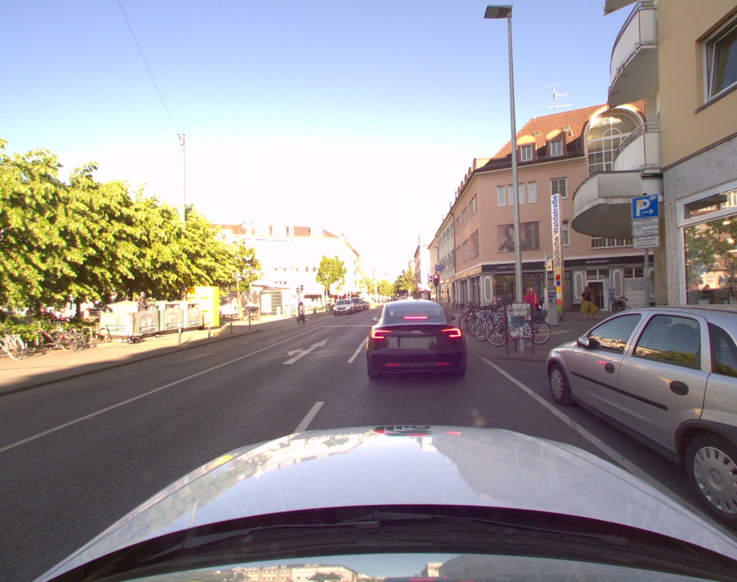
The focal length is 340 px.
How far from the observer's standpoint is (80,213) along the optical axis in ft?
46.1

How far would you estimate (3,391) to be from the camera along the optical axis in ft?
24.2

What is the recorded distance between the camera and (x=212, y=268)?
70.6 feet

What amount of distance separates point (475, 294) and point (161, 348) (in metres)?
25.5

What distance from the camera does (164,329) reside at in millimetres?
16844

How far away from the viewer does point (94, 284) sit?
1518 centimetres

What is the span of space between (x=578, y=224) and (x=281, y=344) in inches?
430

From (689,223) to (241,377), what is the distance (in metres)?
10.3

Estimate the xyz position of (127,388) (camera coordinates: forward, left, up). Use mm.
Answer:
(7012, 4549, -1836)

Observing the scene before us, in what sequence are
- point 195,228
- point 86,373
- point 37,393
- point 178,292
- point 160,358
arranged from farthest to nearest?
1. point 195,228
2. point 178,292
3. point 160,358
4. point 86,373
5. point 37,393

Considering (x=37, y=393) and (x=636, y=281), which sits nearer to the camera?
(x=37, y=393)

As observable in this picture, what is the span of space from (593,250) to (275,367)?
79.2 ft

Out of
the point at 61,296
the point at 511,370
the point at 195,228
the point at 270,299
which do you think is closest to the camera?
the point at 511,370

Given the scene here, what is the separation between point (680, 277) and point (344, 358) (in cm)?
830

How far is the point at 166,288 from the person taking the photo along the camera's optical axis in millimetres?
19181

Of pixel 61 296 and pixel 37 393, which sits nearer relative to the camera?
pixel 37 393

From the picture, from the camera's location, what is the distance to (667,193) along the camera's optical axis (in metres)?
7.84

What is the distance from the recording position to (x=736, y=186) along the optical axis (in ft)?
20.4

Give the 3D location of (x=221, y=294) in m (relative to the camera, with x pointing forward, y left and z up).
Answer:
(23.18, 9.32, -0.23)

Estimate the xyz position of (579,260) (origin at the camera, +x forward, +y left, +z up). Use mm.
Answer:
(23530, -15259, 2167)

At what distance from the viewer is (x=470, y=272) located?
30687 mm

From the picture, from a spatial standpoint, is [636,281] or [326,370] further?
[636,281]

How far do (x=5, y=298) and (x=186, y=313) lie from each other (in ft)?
22.7
